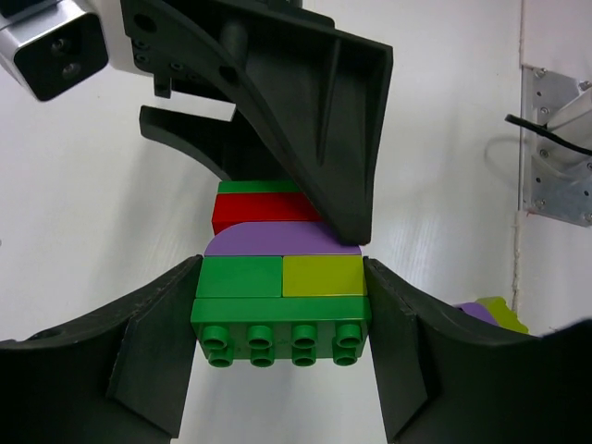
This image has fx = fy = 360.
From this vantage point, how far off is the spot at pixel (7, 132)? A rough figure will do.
Around 35 centimeters
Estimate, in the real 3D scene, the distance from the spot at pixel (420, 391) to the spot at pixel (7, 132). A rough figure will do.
Around 43 centimeters
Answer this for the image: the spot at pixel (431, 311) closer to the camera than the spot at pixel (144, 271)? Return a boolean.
True
